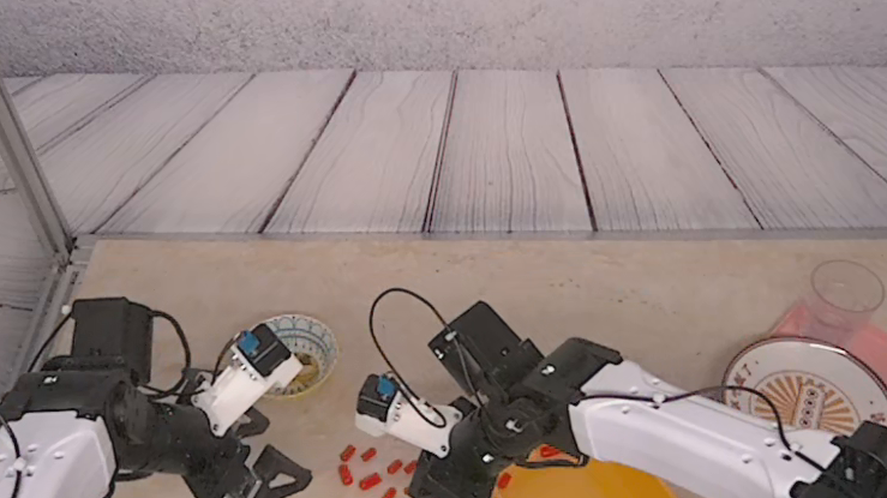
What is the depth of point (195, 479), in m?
0.753
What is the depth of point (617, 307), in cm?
116.3
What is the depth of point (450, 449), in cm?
79.3
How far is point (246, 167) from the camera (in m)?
1.195
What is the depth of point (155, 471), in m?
0.718
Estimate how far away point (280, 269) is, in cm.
121.3
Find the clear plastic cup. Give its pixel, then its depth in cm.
(847, 297), 110.3 cm
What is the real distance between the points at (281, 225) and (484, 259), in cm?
28.9
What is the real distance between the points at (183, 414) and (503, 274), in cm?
56.8
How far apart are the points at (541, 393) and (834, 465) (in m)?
0.205
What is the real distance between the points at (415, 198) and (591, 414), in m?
0.647
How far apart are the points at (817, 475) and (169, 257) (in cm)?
93.2
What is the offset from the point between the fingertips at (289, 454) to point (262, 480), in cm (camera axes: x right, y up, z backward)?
-0.6, -0.5, 9.7
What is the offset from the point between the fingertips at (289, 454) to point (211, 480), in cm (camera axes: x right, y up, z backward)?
-4.8, -0.6, 9.5
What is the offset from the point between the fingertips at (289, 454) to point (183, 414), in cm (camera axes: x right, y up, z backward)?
-6.9, 4.9, 10.1
